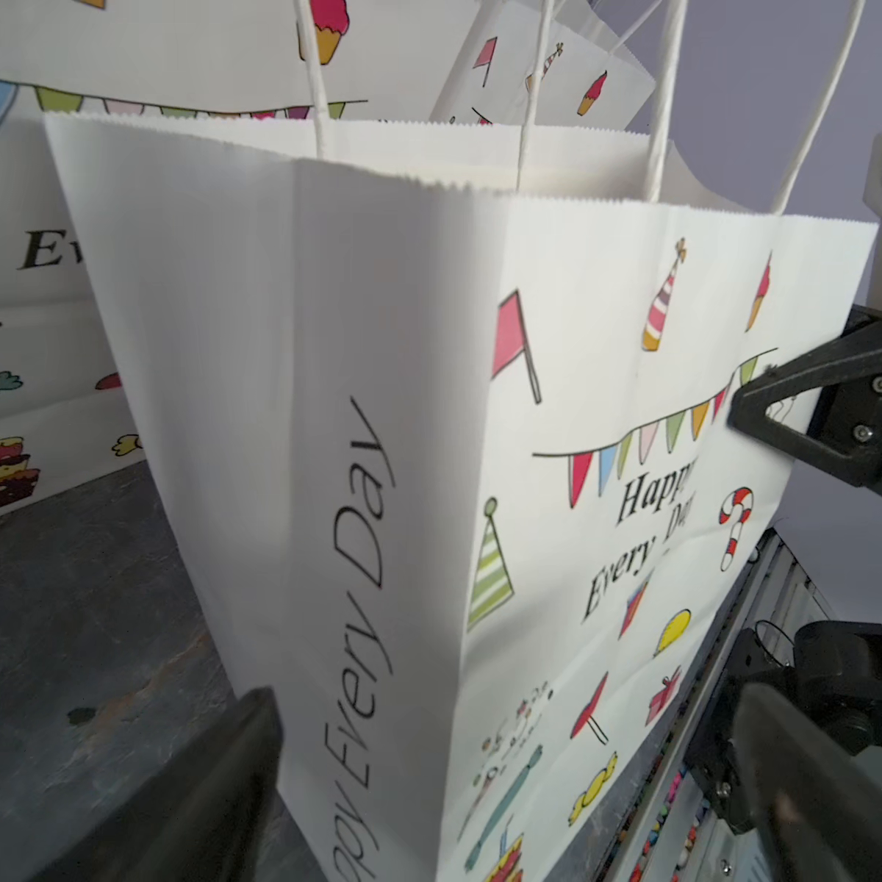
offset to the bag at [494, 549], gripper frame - Left: 0.001 metres; up: 0.023 metres; forward: 0.018 metres
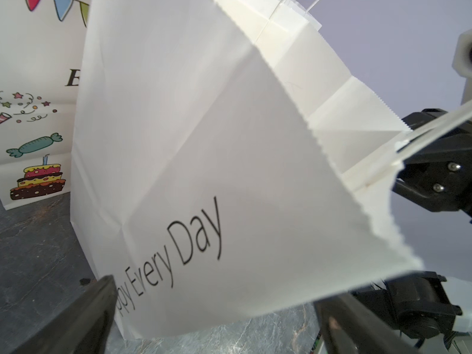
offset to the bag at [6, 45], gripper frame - Left: 0.116 metres; up: 0.097 metres; forward: 0.069 metres
